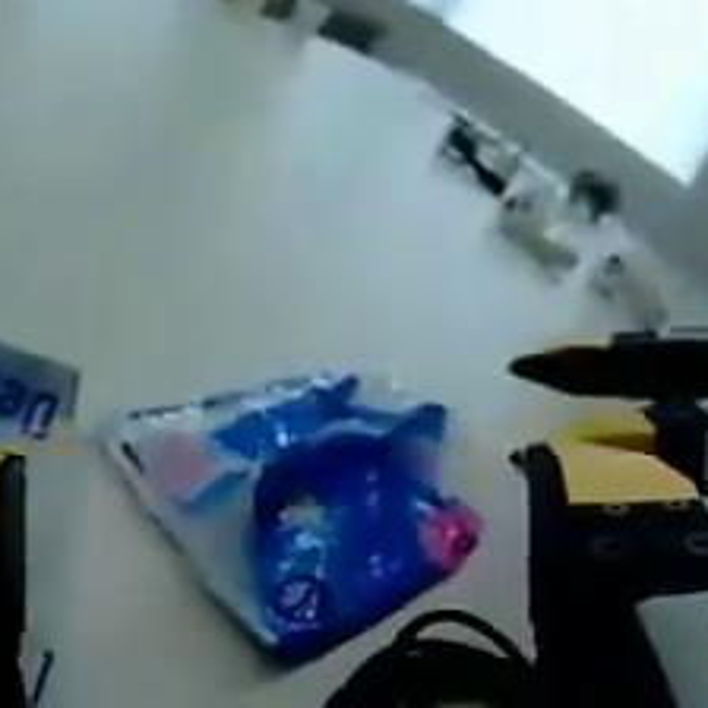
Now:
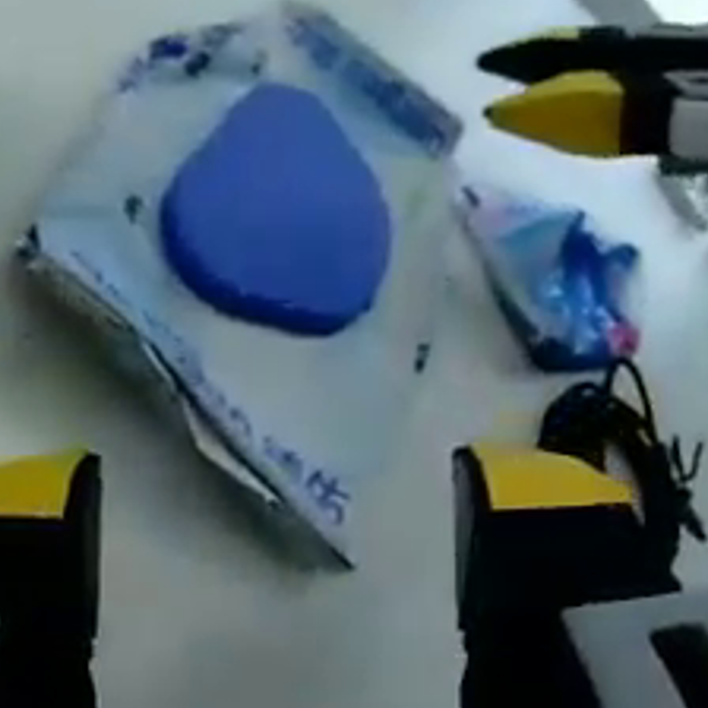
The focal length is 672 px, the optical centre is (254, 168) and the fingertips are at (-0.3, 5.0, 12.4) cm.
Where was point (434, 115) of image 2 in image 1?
[28, 372]
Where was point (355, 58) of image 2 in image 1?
out of view
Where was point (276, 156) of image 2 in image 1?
out of view
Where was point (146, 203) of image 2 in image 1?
out of view
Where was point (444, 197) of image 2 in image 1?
[80, 478]
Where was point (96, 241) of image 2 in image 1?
out of view
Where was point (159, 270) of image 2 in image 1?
out of view
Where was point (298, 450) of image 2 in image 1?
out of view
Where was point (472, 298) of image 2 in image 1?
[159, 610]
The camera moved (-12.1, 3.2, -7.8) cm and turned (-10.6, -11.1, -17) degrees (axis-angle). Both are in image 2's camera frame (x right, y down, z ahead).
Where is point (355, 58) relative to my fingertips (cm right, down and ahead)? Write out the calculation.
In image 1: out of view, so can't triangulate
Depth by eye ≈ 28.5 cm
Right of the camera ≈ 4.4 cm
Down from the camera ≈ -4.8 cm
Offset = (right, down, depth) − fingertips = (4.4, -4.8, 28.5) − (-0.3, 5.0, 12.4) = (4.7, -9.8, 16.1) cm
Between the fingers? no
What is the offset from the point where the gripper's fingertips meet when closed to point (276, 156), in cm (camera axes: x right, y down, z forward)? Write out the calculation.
In image 1: out of view, so can't triangulate
Depth by eye ≈ 22.0 cm
Right of the camera = (x − centre x) × depth ÷ focal length = (276 − 254) × 22.0 ÷ 672 = 0.7 cm
Down from the camera = (y − centre y) × depth ÷ focal length = (156 − 168) × 22.0 ÷ 672 = -0.4 cm
Offset = (right, down, depth) − fingertips = (0.7, -0.4, 22.0) − (-0.3, 5.0, 12.4) = (1.0, -5.4, 9.6) cm
Between the fingers? no
